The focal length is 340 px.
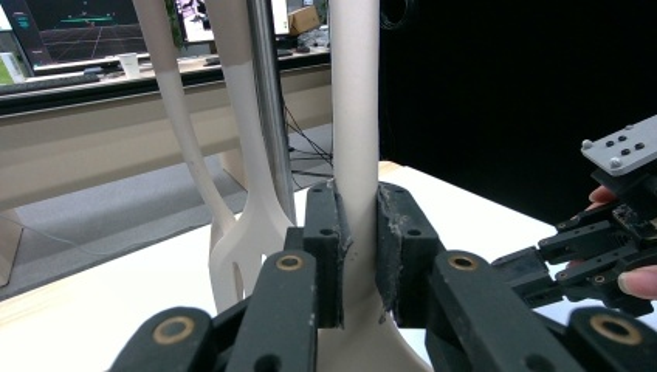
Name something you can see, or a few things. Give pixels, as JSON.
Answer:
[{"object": "beige spoon handle", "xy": [355, 99]}]

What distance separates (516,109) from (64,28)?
5.875 feet

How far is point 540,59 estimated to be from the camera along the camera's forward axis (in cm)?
98.4

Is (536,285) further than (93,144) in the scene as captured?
No

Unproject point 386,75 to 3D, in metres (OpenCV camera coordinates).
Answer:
(0.245, -0.475, 1.427)

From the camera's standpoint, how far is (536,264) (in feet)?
0.887

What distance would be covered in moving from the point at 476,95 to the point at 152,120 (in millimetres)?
1287

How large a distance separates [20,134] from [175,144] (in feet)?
1.712

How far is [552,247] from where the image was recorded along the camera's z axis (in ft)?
0.900

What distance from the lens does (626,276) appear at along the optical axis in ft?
0.712

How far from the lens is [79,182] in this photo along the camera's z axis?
53.53 inches

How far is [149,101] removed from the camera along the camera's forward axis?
1.390 meters

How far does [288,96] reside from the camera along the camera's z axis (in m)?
1.720

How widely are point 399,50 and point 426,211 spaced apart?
0.996 m

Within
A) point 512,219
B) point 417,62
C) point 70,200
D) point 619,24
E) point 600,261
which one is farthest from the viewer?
point 70,200

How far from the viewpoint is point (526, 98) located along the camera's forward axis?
41.23 inches

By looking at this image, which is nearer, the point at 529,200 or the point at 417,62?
the point at 529,200

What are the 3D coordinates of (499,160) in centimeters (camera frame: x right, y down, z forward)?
(60.2, -9.4, 118.0)
